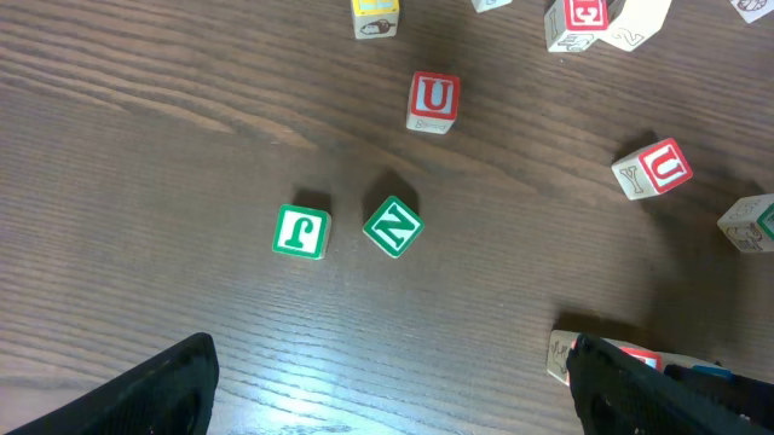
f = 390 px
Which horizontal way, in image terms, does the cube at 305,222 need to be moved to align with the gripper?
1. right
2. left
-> 1
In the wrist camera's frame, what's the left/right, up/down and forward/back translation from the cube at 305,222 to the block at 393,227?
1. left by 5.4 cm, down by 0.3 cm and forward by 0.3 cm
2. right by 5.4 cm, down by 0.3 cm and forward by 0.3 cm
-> 2
